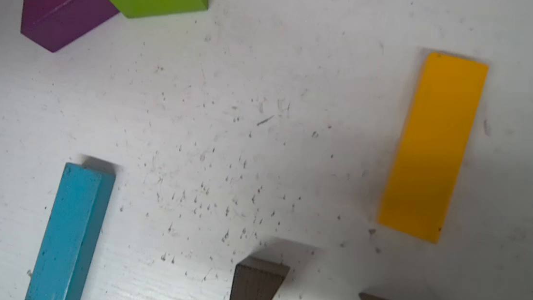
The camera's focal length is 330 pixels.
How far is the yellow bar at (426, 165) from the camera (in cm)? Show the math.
Actual size ~ 8.9 cm
Edges: (406, 233), (459, 58)
Size in the image = sqrt((459 - 406)**2 + (233 - 58)**2) = 183 px
Depth = focal length * actual size / size in the image = 330 * 8.9 / 183 = 16.0 cm
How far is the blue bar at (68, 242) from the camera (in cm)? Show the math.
Actual size ~ 3.3 cm
Edges: (44, 236), (93, 250)
Size in the image = sqrt((93 - 44)**2 + (250 - 236)**2) = 51 px
Depth = focal length * actual size / size in the image = 330 * 3.3 / 51 = 21.4 cm
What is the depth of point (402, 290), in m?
0.175
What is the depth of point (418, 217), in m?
0.164
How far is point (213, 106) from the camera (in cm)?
21.2
